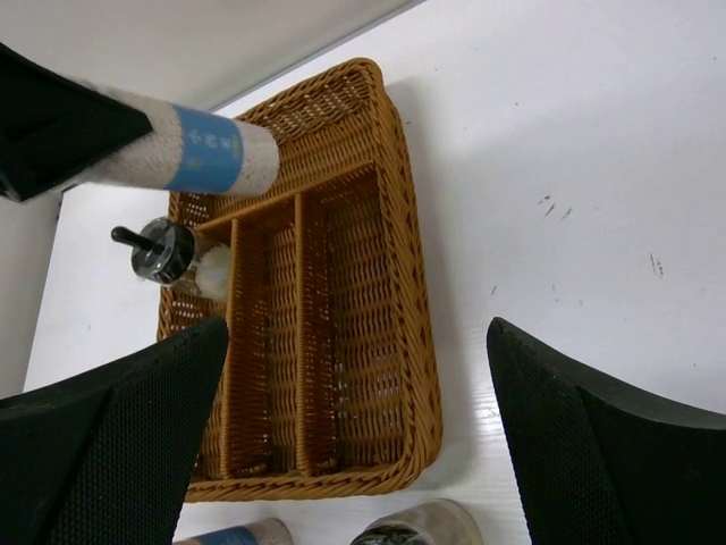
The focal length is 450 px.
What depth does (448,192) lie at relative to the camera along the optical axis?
419mm

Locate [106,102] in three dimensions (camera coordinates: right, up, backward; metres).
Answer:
(-0.144, 0.090, -0.238)

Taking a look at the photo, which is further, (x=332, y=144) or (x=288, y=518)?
(x=332, y=144)

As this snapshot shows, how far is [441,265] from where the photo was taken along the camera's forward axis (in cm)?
40.2

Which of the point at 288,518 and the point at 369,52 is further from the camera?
the point at 369,52

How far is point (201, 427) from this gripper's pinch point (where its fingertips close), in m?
0.055

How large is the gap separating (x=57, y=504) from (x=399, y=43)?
1.757 feet

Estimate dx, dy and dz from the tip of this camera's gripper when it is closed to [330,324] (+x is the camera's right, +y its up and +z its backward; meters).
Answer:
(-0.034, -0.032, -0.271)

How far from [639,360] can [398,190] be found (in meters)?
0.228

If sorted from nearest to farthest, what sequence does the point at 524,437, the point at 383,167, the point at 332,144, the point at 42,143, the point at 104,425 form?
the point at 104,425 < the point at 524,437 < the point at 42,143 < the point at 383,167 < the point at 332,144

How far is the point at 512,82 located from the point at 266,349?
0.356m

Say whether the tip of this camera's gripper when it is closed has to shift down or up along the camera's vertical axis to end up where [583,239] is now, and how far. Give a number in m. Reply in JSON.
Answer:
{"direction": "up", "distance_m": 0.043}

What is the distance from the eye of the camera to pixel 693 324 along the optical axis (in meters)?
0.297

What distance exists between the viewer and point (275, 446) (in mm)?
421

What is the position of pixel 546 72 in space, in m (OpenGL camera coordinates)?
(0.159, 0.182, -0.407)

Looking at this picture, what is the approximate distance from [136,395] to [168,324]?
418 millimetres

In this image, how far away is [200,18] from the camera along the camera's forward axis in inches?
21.39

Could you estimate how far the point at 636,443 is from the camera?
2.48 inches

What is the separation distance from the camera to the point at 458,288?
0.387m

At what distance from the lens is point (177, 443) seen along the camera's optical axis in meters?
0.113

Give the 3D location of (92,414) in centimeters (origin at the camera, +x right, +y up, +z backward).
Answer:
(-5.0, -2.6, -7.9)

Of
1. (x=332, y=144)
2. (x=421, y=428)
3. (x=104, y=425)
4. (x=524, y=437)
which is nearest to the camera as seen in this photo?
(x=104, y=425)

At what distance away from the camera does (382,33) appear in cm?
52.9

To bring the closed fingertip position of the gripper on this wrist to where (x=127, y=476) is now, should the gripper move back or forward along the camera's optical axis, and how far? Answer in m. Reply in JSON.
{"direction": "back", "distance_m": 0.059}

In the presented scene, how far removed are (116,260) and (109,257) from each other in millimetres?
22

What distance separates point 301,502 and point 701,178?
1.374 feet

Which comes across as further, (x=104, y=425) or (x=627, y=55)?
(x=627, y=55)
